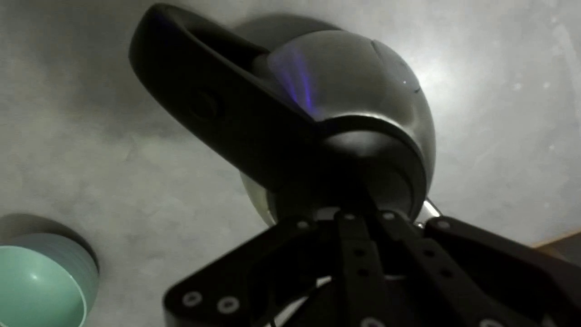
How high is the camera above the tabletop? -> 0.370 m
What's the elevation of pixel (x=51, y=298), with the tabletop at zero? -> 0.026 m
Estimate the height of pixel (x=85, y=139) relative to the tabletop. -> 0.000 m
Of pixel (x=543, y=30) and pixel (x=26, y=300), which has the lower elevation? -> Pixel (x=543, y=30)
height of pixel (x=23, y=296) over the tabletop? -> 0.036 m
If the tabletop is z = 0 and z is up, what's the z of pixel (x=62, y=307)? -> 0.032 m
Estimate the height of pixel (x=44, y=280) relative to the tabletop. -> 0.020 m
